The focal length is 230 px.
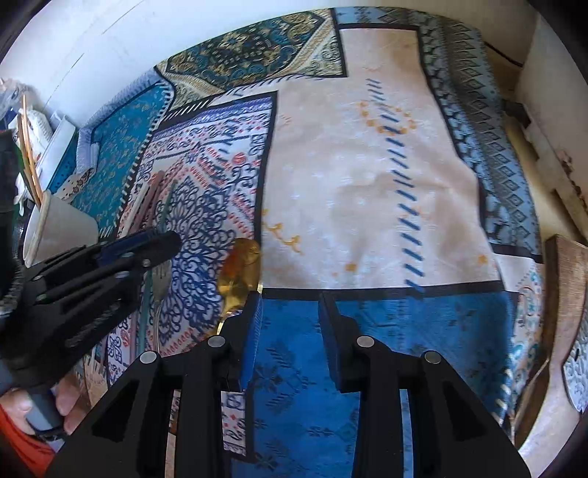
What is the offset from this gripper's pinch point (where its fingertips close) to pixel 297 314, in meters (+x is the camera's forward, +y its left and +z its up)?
(0.006, -0.005, -0.007)

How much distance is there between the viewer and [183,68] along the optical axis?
216mm

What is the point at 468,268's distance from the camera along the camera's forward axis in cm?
11.2

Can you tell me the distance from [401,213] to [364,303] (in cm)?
6.3

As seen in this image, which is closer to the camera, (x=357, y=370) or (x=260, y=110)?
(x=357, y=370)

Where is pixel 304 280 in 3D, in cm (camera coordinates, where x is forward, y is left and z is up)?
(14.0, -1.1, -2.3)

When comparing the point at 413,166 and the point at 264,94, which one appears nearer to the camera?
the point at 413,166

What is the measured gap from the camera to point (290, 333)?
0.435 ft

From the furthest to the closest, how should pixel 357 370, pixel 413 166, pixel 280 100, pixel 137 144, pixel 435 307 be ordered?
pixel 137 144, pixel 280 100, pixel 413 166, pixel 435 307, pixel 357 370

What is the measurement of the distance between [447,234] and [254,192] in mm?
140

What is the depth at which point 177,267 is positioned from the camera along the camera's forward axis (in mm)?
166

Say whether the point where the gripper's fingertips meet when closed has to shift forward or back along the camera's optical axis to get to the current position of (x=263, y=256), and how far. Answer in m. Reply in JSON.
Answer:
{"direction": "forward", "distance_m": 0.021}

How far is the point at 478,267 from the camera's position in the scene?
10.8 centimetres

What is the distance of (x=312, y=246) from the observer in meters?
0.145

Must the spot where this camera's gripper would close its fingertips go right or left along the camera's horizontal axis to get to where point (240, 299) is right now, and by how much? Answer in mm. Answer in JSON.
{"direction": "left", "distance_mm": 32}

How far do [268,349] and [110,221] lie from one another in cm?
23.2

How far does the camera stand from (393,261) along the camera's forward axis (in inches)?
5.11

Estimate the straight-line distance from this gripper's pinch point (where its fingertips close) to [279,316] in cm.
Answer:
1.4

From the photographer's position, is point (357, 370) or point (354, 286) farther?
point (354, 286)

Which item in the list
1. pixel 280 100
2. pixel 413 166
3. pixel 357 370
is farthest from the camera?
pixel 280 100

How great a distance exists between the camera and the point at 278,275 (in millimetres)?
145

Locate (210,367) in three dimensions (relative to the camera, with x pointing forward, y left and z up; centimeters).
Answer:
(6.3, 2.5, -4.1)

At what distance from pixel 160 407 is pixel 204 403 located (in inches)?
0.75

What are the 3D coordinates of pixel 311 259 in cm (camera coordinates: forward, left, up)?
(14.3, -1.5, -1.0)

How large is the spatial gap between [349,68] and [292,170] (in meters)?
0.158

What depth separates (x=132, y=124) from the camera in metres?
0.272

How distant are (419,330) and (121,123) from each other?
0.504 m
